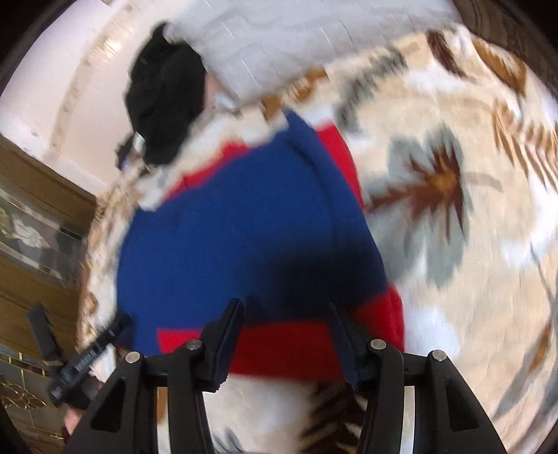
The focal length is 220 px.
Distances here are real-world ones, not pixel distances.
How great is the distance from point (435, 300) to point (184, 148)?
19.90 inches

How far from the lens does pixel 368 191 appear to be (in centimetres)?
16.5

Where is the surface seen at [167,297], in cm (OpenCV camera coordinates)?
(-12.3, 5.4, 20.2)

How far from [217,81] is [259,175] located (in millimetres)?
271

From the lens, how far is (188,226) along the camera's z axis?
0.222 metres

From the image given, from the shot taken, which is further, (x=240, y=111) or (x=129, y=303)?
(x=240, y=111)

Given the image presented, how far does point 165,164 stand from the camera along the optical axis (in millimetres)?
429

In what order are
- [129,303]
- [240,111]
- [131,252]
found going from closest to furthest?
[129,303] → [131,252] → [240,111]

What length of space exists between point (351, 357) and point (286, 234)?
10.4 cm

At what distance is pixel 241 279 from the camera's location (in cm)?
16.4

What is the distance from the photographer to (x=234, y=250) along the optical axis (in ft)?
0.575

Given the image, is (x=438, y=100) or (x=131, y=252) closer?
(x=438, y=100)

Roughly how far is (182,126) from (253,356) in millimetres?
510

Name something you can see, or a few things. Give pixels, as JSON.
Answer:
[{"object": "wood-panelled cabinet", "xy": [31, 216]}]

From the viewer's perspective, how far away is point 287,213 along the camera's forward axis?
163 millimetres

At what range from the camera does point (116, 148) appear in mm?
767

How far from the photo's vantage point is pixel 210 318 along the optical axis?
164mm

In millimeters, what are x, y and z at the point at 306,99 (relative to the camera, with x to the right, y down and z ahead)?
(33, -210, 253)
